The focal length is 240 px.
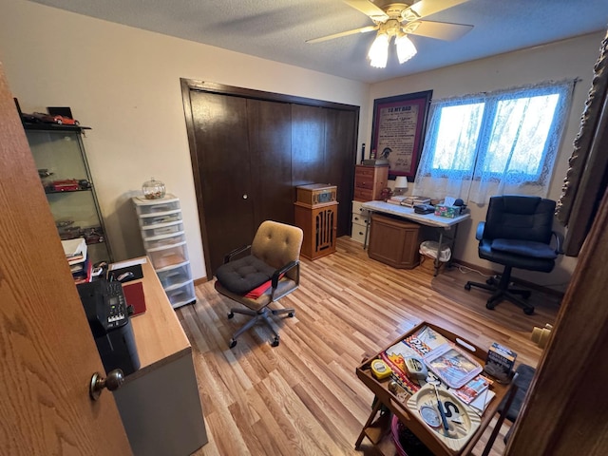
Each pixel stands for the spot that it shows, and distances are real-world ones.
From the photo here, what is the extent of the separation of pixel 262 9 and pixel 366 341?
2.56 meters

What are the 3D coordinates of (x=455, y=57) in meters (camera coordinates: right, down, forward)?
(1.60, -1.81, 2.52)

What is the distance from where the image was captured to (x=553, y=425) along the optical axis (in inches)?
13.3

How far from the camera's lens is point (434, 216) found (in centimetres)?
279

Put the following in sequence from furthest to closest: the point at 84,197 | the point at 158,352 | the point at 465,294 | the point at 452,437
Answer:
the point at 465,294, the point at 84,197, the point at 158,352, the point at 452,437

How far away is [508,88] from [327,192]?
2183 mm

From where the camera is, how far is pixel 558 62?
2.17 m

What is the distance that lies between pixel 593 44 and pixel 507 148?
92cm

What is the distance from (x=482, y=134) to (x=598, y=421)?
314cm

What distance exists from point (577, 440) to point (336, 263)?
2937 millimetres

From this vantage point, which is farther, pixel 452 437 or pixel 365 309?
pixel 365 309

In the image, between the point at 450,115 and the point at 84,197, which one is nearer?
the point at 84,197

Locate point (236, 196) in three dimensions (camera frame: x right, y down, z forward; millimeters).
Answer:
(-794, -372, 2775)

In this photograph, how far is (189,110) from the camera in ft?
7.37

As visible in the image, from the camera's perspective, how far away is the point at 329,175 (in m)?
3.64

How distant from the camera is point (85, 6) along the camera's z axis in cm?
157

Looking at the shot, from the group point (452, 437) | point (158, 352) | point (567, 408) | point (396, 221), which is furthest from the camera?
point (396, 221)

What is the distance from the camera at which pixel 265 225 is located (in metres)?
2.24

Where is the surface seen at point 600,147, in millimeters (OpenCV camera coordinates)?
(451, -122, 361)

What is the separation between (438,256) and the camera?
2.82 meters

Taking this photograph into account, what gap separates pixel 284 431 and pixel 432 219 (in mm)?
2353

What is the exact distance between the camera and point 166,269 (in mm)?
2094

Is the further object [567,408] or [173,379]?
[173,379]
